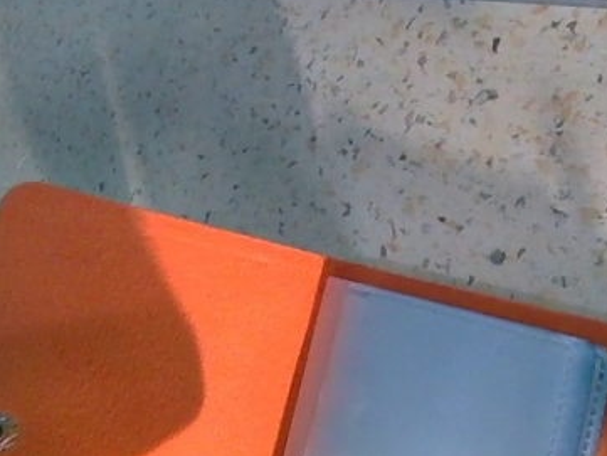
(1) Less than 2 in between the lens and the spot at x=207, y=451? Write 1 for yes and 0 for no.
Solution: 0
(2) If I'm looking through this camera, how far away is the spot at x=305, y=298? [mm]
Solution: 154 mm
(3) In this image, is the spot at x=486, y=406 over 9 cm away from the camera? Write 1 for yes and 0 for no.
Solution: 1
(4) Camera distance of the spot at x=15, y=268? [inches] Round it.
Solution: 5 in
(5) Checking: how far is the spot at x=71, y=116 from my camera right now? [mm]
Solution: 297 mm
